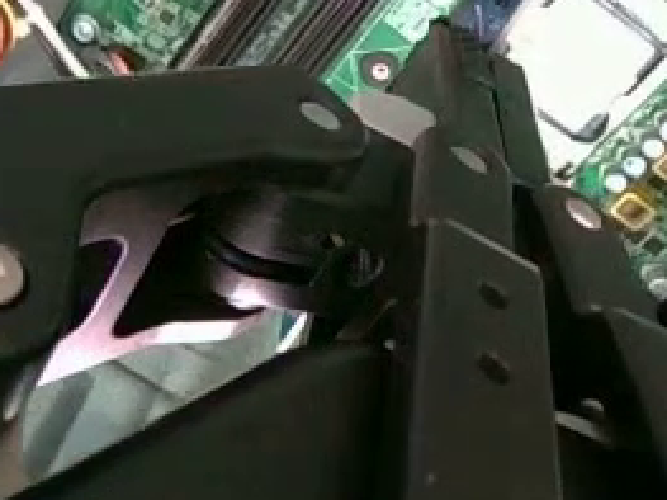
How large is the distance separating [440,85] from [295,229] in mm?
43

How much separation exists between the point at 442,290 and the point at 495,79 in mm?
70

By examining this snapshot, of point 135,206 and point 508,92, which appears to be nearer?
point 135,206

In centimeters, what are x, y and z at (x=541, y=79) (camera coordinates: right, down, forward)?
(5.7, -4.7, 27.1)

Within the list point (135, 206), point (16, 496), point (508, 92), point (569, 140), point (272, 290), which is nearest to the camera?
point (16, 496)

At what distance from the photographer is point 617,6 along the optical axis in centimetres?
25.7

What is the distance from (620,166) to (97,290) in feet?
0.701

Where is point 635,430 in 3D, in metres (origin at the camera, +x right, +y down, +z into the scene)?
(0.027, 0.016, 0.090)

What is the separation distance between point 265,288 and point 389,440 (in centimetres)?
4.1

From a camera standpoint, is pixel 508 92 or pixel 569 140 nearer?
pixel 508 92

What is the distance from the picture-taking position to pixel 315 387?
0.277 ft

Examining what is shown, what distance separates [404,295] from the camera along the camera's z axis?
9.4 centimetres

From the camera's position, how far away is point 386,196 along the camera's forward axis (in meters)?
0.116

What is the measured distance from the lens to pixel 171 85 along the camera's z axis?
0.105m

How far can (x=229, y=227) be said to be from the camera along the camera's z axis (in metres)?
0.112

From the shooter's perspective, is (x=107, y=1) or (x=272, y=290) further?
(x=107, y=1)

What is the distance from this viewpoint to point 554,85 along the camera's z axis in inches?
10.70

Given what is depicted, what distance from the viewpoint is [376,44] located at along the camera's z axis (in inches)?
11.01

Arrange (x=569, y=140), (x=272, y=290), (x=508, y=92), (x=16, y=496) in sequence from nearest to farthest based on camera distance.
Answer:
(x=16, y=496)
(x=272, y=290)
(x=508, y=92)
(x=569, y=140)

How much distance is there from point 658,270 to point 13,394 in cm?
26.2

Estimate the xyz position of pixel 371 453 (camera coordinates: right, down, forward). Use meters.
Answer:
(0.003, 0.016, 0.080)

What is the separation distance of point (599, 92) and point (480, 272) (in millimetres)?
190

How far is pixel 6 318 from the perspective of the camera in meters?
0.073
